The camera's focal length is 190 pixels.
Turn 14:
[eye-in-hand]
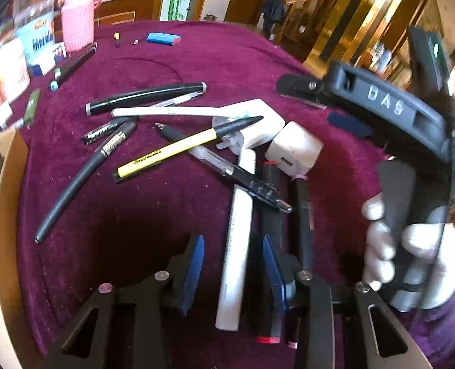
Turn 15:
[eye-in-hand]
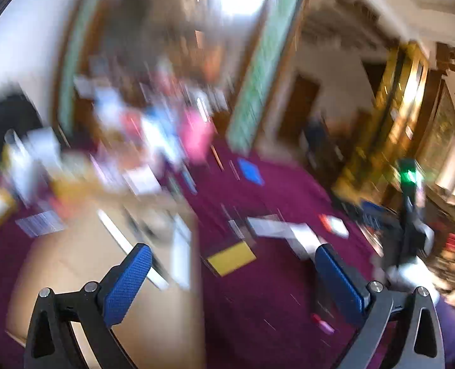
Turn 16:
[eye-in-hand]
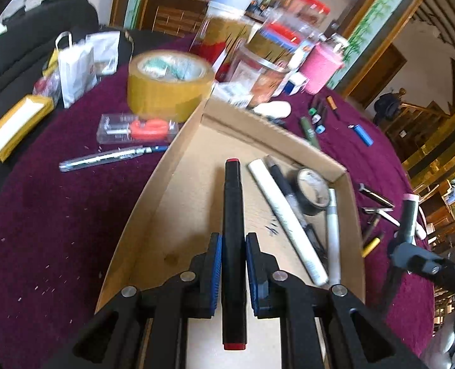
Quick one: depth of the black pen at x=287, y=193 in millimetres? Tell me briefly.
197 mm from the camera.

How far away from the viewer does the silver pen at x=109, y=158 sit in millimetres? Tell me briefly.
154 mm, roughly.

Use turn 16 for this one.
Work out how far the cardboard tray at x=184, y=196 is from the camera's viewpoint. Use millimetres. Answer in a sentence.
That's 165 mm.

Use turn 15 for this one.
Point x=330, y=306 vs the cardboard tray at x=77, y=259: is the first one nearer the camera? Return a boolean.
False

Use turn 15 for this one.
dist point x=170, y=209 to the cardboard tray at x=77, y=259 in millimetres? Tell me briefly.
Best guess: 187 mm.

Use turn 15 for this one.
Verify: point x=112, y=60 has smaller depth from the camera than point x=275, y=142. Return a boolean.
True

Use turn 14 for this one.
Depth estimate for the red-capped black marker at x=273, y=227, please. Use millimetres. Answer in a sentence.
I'd estimate 136 mm.

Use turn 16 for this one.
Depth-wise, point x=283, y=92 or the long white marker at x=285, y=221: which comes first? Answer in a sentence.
The nearer one is the long white marker at x=285, y=221.

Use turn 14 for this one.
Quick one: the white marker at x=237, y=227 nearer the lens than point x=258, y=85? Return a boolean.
True

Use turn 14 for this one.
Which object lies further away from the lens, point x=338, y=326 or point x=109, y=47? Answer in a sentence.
I'd go with point x=109, y=47.

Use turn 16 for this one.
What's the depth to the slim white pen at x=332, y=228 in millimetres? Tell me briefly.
201 mm or so.

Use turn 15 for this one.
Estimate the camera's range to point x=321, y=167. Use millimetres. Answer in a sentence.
The depth is 3109 mm.

